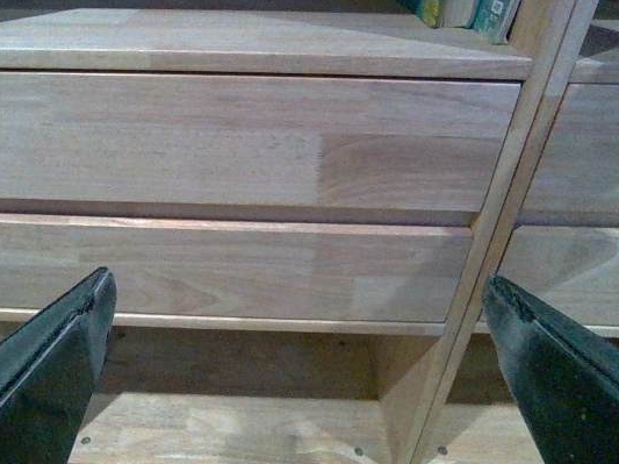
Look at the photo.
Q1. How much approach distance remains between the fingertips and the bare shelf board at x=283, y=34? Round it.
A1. 38 cm

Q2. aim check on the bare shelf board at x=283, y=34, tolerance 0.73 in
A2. nope

